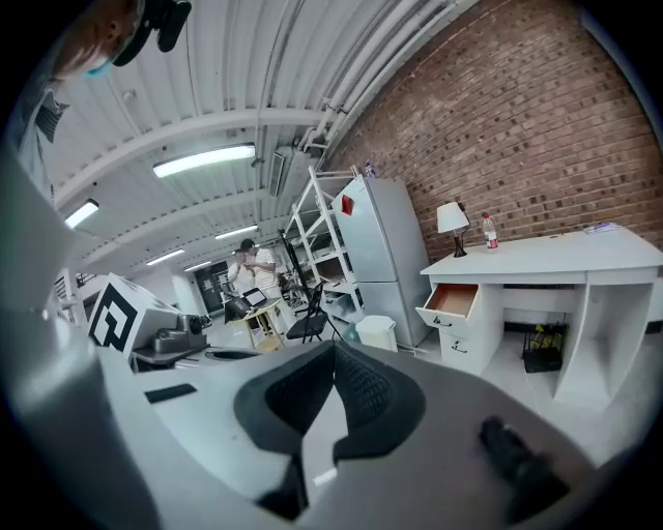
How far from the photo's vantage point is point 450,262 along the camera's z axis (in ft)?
2.885

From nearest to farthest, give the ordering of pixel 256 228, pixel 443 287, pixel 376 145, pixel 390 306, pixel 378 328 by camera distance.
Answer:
pixel 443 287, pixel 378 328, pixel 390 306, pixel 376 145, pixel 256 228

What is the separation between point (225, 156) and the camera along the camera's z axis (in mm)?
1467

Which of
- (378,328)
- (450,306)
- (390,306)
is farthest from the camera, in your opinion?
(390,306)

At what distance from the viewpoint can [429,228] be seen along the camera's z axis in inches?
53.25

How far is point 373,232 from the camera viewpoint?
1.182 m

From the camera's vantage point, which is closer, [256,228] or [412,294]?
[412,294]

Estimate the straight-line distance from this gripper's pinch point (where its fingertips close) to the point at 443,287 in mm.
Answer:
1141

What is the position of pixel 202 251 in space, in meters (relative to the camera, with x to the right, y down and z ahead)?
(-4.557, -0.414, 4.552)

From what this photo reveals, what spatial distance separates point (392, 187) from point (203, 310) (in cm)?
654.4

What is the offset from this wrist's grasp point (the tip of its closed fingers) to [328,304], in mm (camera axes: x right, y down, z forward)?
(-49, 550, 2091)

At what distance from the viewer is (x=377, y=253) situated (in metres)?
1.218

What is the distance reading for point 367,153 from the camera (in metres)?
1.677

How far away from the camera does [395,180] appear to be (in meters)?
1.296

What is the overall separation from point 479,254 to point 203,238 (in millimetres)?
6152

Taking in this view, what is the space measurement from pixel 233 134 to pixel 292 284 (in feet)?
12.887

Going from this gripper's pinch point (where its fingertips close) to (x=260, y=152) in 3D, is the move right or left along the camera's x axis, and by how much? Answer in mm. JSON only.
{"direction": "left", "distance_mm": 1172}

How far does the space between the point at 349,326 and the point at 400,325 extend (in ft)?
2.067

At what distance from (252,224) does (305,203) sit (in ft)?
11.285

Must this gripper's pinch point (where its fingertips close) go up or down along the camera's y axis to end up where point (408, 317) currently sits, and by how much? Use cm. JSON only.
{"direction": "down", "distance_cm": 39.8}

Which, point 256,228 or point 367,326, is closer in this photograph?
point 367,326

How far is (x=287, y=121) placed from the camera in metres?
1.525

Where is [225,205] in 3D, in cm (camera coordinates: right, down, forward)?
(-238.9, -127.8, 297.3)

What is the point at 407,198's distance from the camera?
135.3 centimetres

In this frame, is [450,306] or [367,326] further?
[367,326]

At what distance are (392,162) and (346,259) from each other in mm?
1203

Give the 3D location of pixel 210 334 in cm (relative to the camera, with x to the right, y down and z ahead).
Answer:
(-363.6, 215.3, 373.4)
